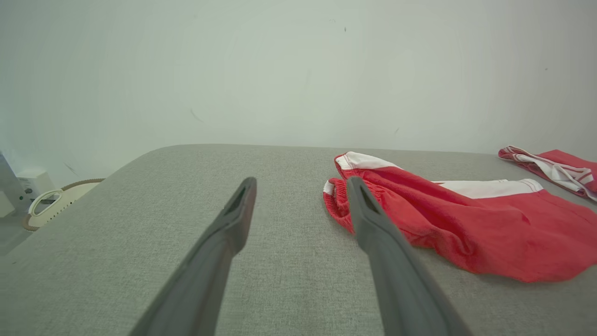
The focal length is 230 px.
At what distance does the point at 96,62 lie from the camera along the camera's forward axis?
53.5 centimetres

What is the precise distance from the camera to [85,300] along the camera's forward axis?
182 mm

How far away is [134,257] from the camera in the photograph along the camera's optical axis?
0.714 ft

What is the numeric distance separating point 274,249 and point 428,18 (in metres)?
0.58

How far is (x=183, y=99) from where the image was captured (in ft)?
1.87

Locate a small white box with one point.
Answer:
[32,179]

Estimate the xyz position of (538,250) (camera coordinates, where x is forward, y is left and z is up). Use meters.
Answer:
(0.196, -0.226, -0.082)

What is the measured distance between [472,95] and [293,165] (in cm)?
52.2

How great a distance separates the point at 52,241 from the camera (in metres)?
0.24

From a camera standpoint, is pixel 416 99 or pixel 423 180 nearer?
pixel 423 180

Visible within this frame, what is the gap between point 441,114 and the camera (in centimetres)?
58.5

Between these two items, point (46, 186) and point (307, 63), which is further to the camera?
point (46, 186)

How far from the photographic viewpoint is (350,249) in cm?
22.6

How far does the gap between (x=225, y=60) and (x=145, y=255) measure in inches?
17.91

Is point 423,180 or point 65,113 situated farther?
point 65,113

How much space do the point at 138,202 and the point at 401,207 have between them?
1.043 feet

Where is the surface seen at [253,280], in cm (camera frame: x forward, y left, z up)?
(19.9, 3.7, -10.5)

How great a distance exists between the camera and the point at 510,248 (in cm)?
19.6
